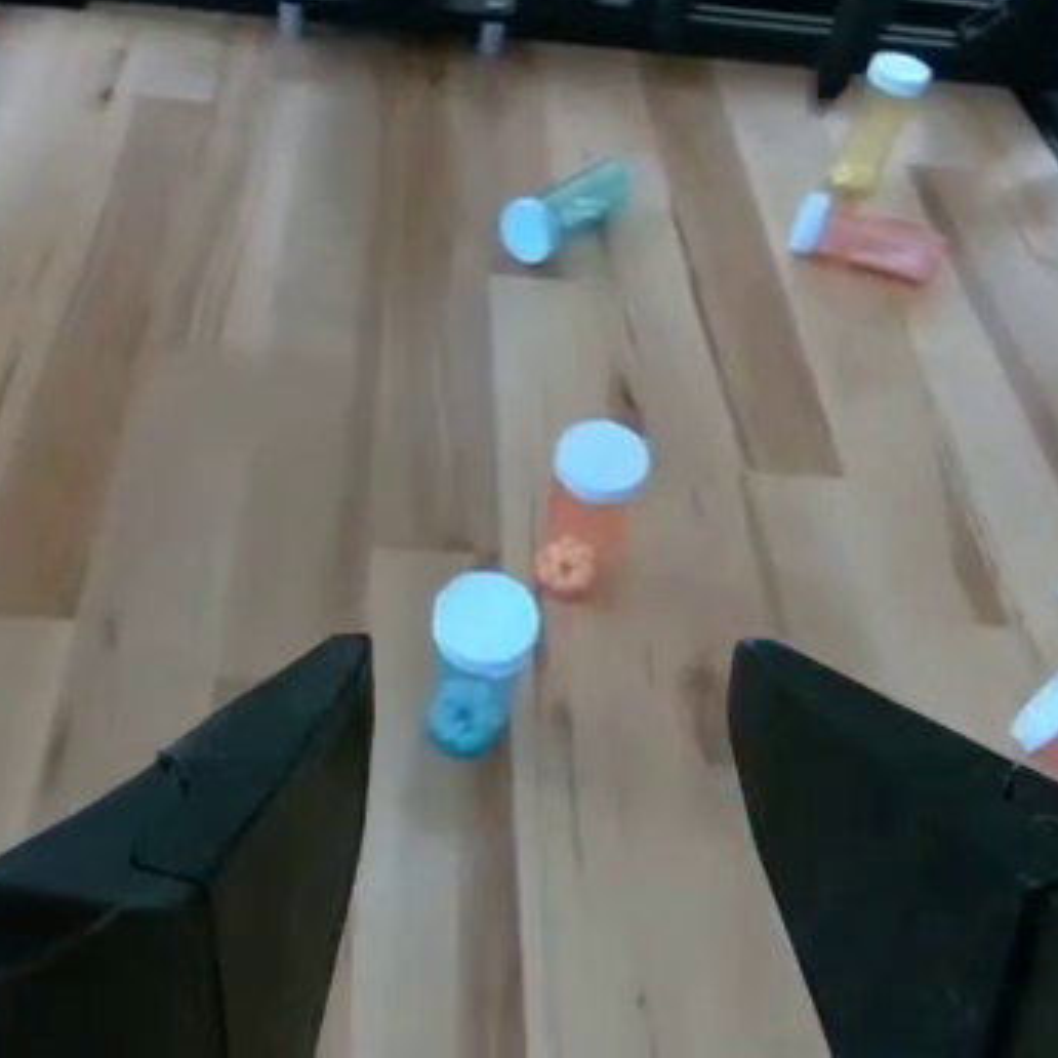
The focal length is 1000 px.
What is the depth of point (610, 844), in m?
0.275
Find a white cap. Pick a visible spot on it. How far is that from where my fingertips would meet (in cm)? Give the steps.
Where the fingertips would meet: at (573, 686), depth: about 11.0 cm
White cap: at (601, 447), depth: about 28.5 cm
Forward = object depth - fingertip depth = 28.5 - 11.0 = 17.5 cm
Right of the fingertips: about 2.4 cm
Down from the fingertips: about -3.8 cm
Distance = sqrt(forward^2 + right^2 + down^2) = sqrt(17.5^2 + 2.4^2 + (-3.8)^2) = 18.1 cm
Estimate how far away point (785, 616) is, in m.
0.328
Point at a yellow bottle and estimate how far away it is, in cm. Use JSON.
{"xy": [899, 75], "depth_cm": 44.1}
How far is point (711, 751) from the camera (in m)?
0.295
